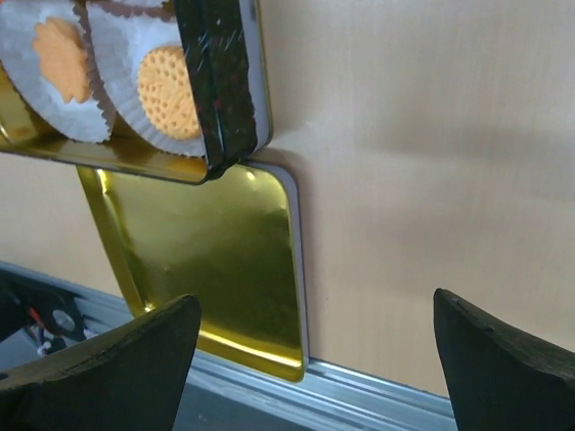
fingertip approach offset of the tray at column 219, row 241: 106 millimeters.
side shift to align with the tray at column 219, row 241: Left by 71 millimeters.
